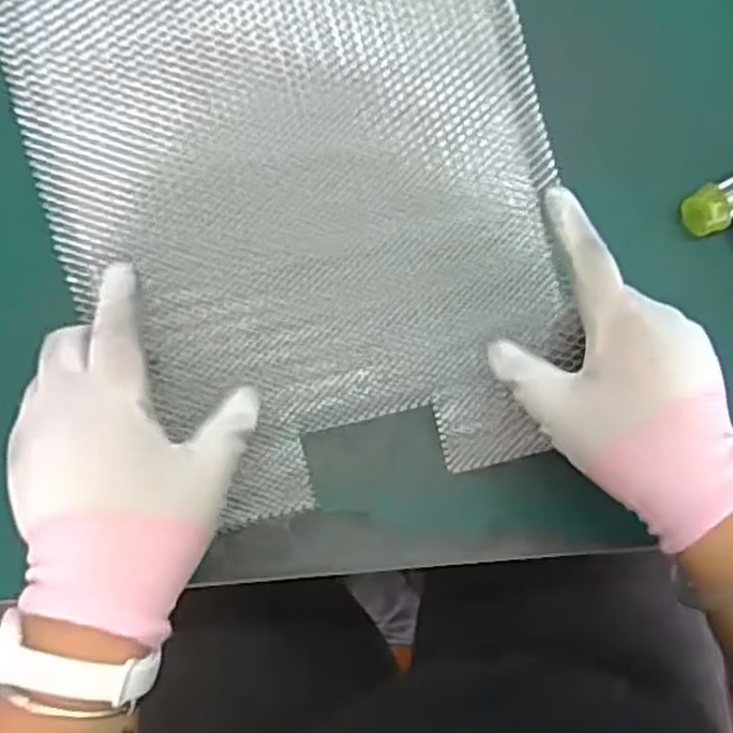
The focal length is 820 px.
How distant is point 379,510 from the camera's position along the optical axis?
45.6 cm

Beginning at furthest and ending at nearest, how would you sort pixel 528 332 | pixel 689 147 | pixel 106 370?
1. pixel 689 147
2. pixel 528 332
3. pixel 106 370

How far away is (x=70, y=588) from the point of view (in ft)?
1.187

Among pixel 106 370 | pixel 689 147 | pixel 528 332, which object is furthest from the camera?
pixel 689 147

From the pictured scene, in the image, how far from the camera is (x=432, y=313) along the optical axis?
46.1 centimetres

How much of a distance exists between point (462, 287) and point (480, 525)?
0.132m

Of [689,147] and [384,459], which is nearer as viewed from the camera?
[384,459]

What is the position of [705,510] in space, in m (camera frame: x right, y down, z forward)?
(0.156, 0.066, 0.355)

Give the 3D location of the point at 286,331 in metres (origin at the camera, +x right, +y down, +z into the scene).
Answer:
(-0.041, -0.016, 0.468)

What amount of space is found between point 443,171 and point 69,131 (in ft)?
0.602

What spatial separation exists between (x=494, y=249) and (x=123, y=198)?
0.190m

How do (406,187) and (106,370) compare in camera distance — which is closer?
(106,370)

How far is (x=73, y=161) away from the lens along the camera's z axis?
44.0cm

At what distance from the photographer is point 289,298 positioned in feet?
1.537

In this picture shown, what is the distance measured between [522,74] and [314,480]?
239 mm

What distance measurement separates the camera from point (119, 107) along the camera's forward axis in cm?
45.2

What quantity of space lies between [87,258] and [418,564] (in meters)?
0.228

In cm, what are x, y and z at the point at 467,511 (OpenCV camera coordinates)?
(5.8, 8.3, 45.3)

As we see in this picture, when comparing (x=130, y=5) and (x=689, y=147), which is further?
(x=689, y=147)

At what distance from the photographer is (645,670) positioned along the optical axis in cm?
46.6

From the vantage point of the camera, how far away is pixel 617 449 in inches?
14.65

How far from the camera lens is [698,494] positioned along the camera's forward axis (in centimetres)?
35.6

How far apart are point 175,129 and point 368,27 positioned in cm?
11.3
